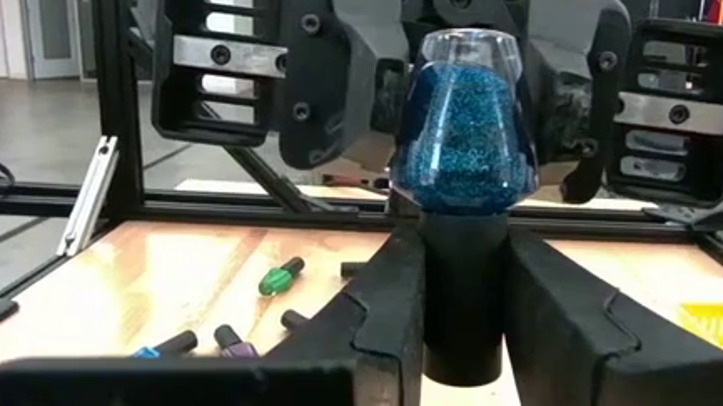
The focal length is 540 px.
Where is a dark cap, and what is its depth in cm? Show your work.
Position in the image: (463, 276)
Endpoints: (459, 386), (463, 218)
Span in the image = sqrt((463 - 459)^2 + (386 - 218)^2) = 168 px
Real span ≈ 3.1 cm
Distance from the camera = focal length * real span / span in the image = 540 * 3.1 / 168 = 10.0 cm
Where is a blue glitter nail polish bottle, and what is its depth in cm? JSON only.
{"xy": [463, 126], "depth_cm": 9.3}
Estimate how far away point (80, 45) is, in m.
5.423
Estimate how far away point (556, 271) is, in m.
0.081
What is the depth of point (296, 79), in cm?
15.4
